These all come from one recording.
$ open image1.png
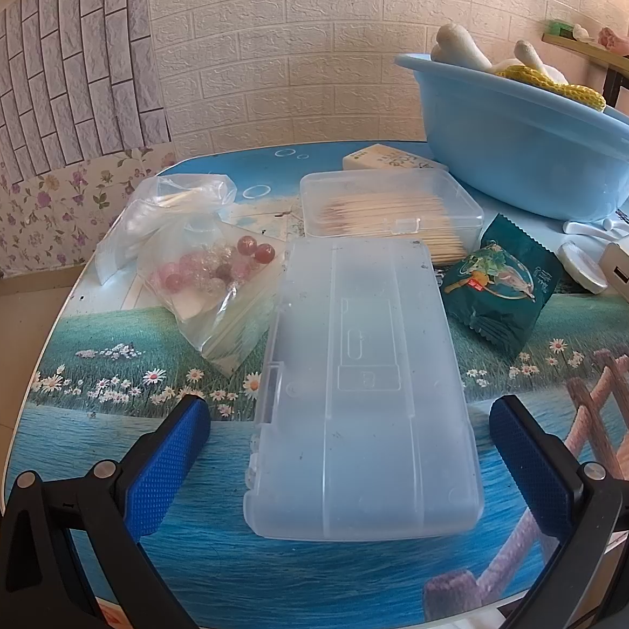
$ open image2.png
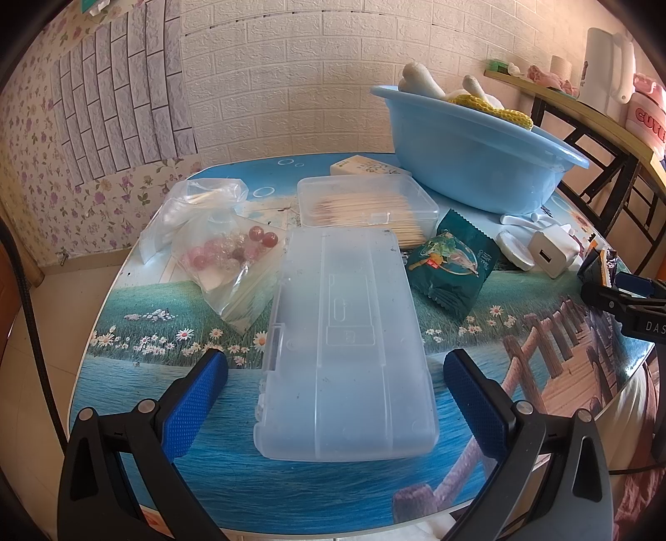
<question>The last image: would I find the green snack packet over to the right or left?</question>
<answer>Right.</answer>
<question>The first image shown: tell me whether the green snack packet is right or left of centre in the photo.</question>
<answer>Right.</answer>
